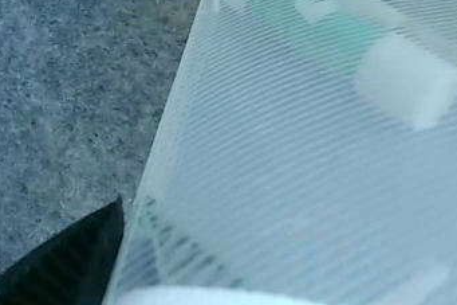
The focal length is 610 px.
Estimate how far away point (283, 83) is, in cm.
24.9
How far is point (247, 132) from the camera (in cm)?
24.7
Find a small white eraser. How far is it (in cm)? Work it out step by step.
Location: (410, 85)
Opposite edges: (363, 57), (450, 107)
Size in pixels = sqrt((450 - 363)^2 + (107 - 57)^2) = 100 px
True size ≈ 4.3 cm
Distance = focal length * true size / size in pixels = 610 * 4.3 / 100 = 26.2 cm
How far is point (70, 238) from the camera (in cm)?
12.1
